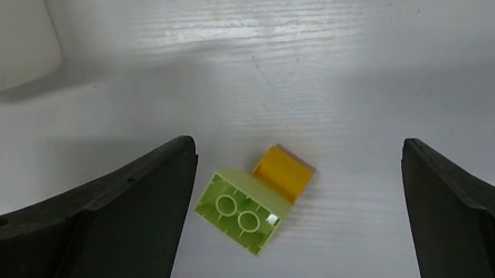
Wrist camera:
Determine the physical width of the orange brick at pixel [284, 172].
0.032 metres.
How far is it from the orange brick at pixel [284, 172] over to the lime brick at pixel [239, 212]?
0.035 metres.
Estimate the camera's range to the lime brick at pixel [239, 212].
0.252 metres.
